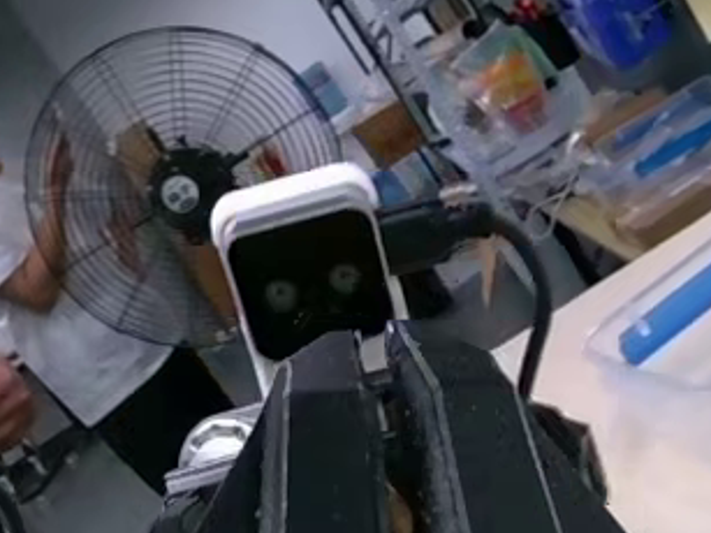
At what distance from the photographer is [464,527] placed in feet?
0.21

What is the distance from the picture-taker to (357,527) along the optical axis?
0.06 metres

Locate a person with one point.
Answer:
[1,263]

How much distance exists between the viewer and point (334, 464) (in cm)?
6.8

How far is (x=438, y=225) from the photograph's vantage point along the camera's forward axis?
244 mm

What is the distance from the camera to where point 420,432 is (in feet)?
0.25

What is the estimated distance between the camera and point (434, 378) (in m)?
0.08

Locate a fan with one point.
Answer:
(151, 144)

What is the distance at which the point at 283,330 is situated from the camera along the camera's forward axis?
0.23 m

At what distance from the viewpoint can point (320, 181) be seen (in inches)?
9.37

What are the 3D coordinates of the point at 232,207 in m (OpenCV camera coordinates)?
(-0.032, -0.015, 0.236)
